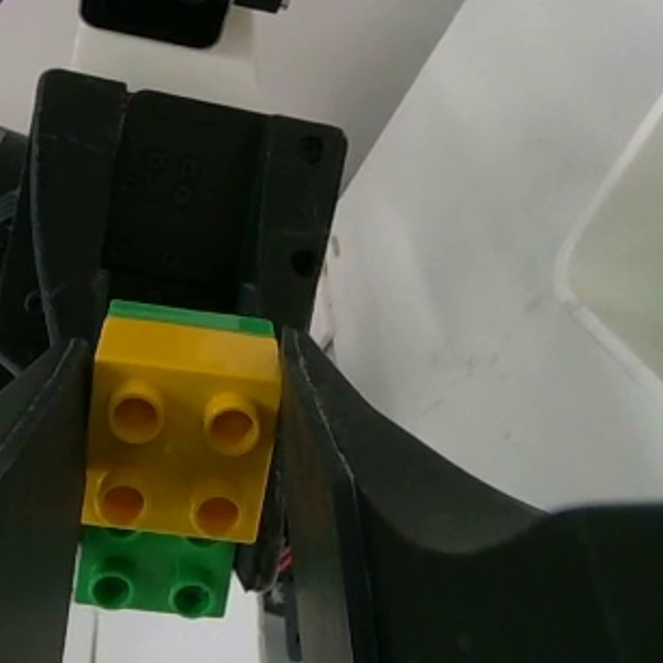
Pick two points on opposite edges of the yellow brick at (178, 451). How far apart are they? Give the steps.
Physical span ~ 3.5 cm
Edges: (169, 531), (193, 328)
Span in pixels = sqrt((193 - 169)**2 + (531 - 328)**2) = 204 px
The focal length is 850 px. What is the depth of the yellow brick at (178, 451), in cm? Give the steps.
Distance = focal length * physical span / span in pixels = 850 * 3.5 / 204 = 14.6 cm
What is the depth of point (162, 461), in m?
0.144
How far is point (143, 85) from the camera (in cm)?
24.3
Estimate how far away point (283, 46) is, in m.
0.709
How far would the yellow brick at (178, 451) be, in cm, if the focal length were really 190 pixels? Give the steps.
Distance = focal length * physical span / span in pixels = 190 * 3.5 / 204 = 3.3 cm
